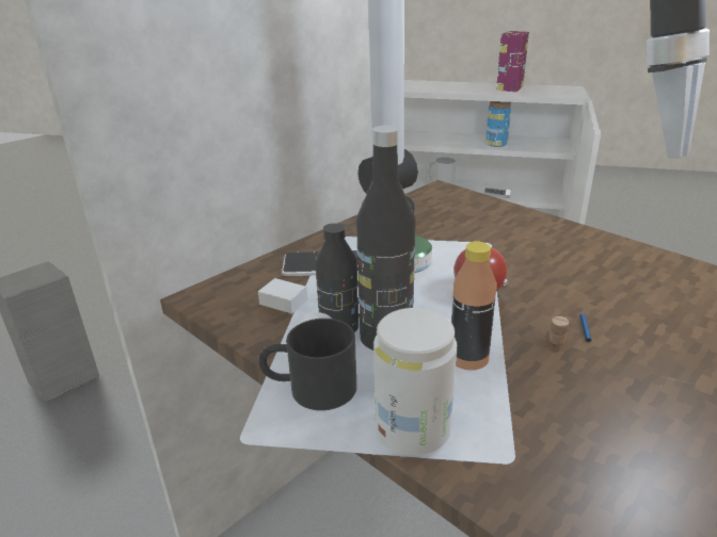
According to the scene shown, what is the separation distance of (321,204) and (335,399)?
738mm

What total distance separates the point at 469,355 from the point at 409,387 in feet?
0.62

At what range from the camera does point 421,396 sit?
590mm

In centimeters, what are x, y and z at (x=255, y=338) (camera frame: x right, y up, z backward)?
(-14.6, -10.0, -84.0)

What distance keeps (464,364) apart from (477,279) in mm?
128

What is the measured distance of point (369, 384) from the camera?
745mm

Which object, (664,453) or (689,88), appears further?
(689,88)

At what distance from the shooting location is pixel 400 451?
24.90 inches

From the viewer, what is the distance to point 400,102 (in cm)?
105.6

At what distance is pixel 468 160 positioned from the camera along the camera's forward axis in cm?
210.1

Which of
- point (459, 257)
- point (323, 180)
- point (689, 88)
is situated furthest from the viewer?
point (323, 180)

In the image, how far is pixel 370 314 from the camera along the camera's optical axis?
778 millimetres

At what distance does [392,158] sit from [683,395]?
1.533 ft

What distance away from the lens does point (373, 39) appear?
100.2 centimetres

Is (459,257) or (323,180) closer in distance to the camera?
(459,257)

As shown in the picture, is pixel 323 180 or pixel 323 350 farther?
pixel 323 180

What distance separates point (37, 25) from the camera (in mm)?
851

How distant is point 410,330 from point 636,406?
1.044 ft

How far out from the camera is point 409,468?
2.048 feet

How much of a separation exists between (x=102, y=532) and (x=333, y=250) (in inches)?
47.28

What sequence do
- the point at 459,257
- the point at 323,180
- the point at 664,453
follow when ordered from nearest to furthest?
the point at 664,453, the point at 459,257, the point at 323,180

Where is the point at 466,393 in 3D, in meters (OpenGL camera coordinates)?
(0.136, -0.157, -0.722)

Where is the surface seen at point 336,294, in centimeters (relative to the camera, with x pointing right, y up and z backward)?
(-3.0, -3.6, -79.8)
